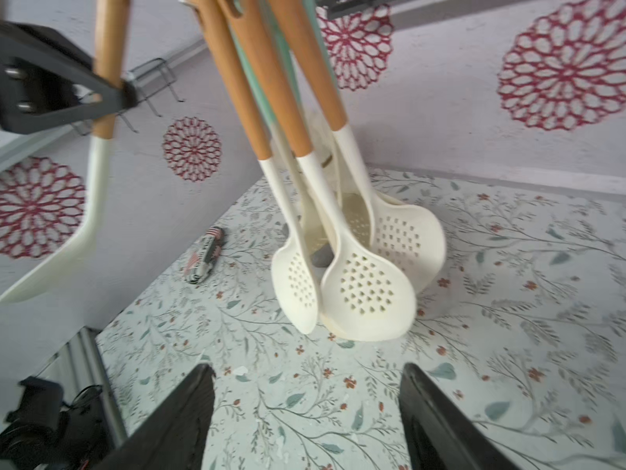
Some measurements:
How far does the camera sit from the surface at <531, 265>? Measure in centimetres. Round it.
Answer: Approximately 39 centimetres.
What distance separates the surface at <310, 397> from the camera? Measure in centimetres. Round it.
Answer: Approximately 38 centimetres.
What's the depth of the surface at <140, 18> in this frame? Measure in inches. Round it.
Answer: Approximately 23 inches.
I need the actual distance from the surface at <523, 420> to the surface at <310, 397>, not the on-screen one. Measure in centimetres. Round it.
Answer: Approximately 25 centimetres.
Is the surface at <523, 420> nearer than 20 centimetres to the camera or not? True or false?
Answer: False.
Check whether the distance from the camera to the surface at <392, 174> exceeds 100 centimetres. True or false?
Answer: False.
